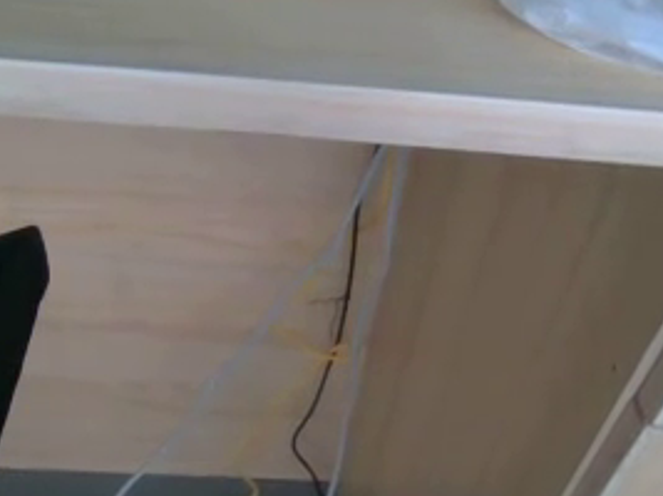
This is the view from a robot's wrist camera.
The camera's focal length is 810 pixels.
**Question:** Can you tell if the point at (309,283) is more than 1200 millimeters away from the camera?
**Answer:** nope

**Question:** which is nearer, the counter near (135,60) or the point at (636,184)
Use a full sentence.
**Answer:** Between the counter near (135,60) and the point at (636,184), the lens is nearest to the counter near (135,60).

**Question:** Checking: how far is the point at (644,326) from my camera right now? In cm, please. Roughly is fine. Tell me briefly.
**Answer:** The point at (644,326) is at a depth of 35 centimeters.

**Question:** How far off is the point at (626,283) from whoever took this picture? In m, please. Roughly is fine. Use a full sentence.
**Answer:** From the viewpoint of this photo, the point at (626,283) is 0.37 meters away.

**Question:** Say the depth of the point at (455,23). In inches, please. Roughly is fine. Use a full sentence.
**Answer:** Measured from the camera, the point at (455,23) is 11 inches away.

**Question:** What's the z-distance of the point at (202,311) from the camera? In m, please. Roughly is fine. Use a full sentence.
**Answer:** The point at (202,311) appears at a camera distance of 0.94 meters.

